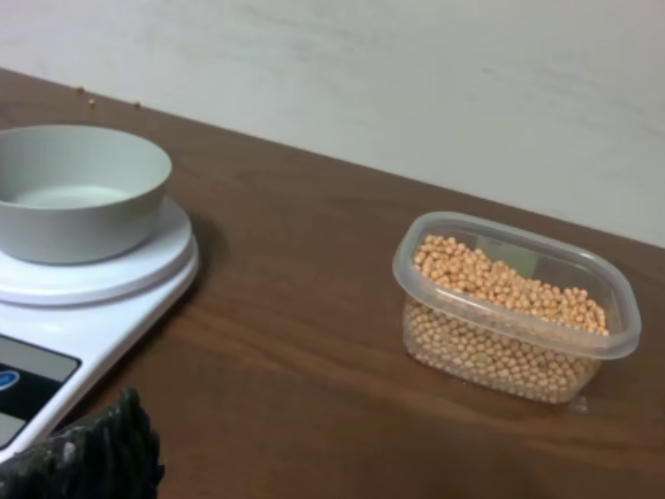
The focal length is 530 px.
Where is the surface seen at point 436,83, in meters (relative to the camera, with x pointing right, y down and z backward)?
(0.114, -0.180, -0.557)

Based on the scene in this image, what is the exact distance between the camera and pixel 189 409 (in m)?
0.300

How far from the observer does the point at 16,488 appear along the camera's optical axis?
74mm

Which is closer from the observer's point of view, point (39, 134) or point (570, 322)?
point (570, 322)

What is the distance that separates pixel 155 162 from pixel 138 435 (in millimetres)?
301

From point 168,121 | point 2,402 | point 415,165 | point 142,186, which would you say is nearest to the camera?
point 2,402

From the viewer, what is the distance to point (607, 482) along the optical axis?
0.286 metres

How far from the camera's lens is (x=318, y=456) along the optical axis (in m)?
0.283

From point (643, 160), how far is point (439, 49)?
0.251 m

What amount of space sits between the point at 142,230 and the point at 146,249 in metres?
0.014

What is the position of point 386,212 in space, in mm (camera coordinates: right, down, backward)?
(57, -38, -533)

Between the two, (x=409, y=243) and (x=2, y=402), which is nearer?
(x=2, y=402)

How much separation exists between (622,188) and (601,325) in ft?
0.976

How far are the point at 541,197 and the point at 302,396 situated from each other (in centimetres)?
40.0

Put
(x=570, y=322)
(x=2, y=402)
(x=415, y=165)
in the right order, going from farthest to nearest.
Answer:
(x=415, y=165) > (x=570, y=322) > (x=2, y=402)

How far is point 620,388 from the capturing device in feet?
1.167

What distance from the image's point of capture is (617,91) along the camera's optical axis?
506 mm

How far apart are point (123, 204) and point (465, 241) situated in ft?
0.751

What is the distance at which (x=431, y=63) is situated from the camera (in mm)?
549

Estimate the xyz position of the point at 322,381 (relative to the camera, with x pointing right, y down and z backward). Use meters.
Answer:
(-0.005, 0.082, -0.328)

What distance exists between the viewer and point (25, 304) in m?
0.316

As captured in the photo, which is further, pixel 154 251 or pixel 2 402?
pixel 154 251

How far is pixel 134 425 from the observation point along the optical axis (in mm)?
97
